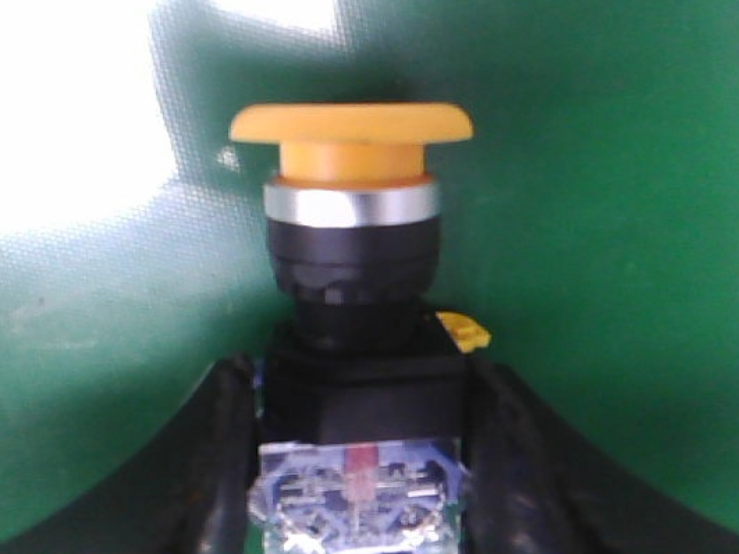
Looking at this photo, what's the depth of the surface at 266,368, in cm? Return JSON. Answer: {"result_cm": 11.7}
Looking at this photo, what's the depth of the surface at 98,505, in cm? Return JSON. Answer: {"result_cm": 7.9}
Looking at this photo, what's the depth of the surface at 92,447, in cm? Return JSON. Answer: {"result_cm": 14.3}
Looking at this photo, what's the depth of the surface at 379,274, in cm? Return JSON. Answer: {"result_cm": 10.9}
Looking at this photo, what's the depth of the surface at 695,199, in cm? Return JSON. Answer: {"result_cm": 14.0}
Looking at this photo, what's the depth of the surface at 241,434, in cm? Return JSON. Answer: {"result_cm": 10.5}
